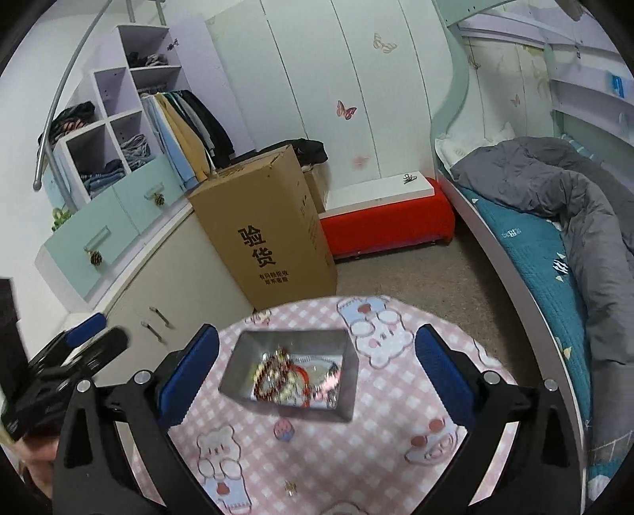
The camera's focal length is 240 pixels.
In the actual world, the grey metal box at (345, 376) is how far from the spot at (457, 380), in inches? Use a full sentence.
Measured in 3D, the distance from the grey metal box at (345, 376) to the spot at (457, 380) is 6.9in.
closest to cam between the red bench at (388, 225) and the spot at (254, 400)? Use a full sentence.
Comparing the red bench at (388, 225) and the spot at (254, 400), the smaller distance from the camera belongs to the spot at (254, 400).
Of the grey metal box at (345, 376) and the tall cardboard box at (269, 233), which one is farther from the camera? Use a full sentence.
Between the grey metal box at (345, 376) and the tall cardboard box at (269, 233), the one that lies farther from the camera is the tall cardboard box.
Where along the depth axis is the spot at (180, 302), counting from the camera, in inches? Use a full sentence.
The spot at (180, 302) has a depth from the camera of 33.7in.
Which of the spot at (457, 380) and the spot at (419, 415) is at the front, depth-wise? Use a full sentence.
Measured from the camera, the closer of the spot at (457, 380) and the spot at (419, 415) is the spot at (457, 380).
